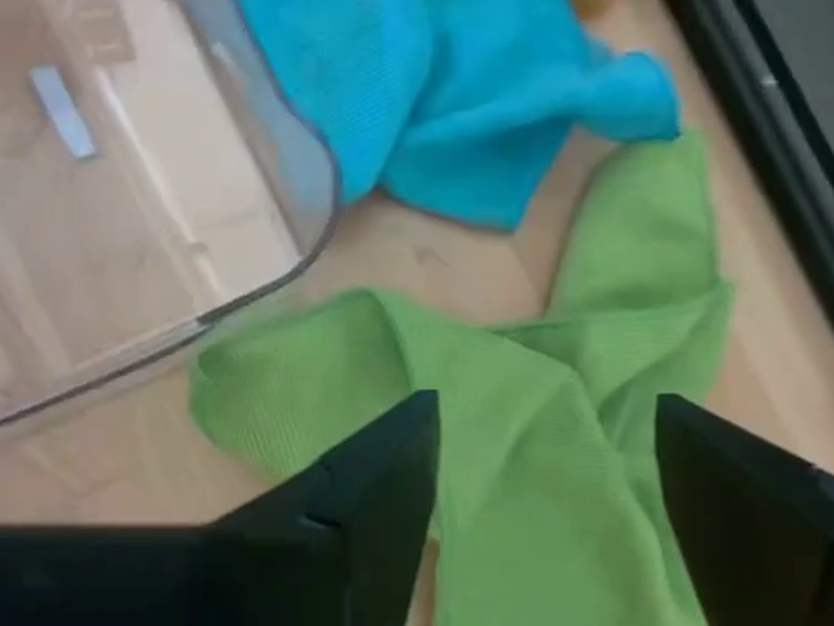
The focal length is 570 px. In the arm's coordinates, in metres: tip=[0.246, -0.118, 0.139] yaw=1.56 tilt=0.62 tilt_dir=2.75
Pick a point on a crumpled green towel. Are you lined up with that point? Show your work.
Crumpled green towel: at (548, 392)
Where the gripper would land, going straight down: (454, 424)
Error right in the image ~ 0.039 m
Error up in the image ~ 0.013 m
Image right, in the arm's axes = (cos(yaw), sin(yaw)) = (cos(1.56), sin(1.56)) = (0.011, 1.000)
Image up, in the arm's axes = (-sin(yaw), cos(yaw)) = (-1.000, 0.011)
Move = error right * image right + error up * image up = 0.039 * (0.011, 1.000) + 0.013 * (-1.000, 0.011) = (-0.013, 0.039) m
Goal = tip + move = (0.246, -0.118) + (-0.013, 0.039) = (0.233, -0.079) m
Distance to move = sqrt((-0.013)**2 + 0.039**2) = 0.041 m
Lined up (within 0.02 m)? 0.041 >= 0.02, so no
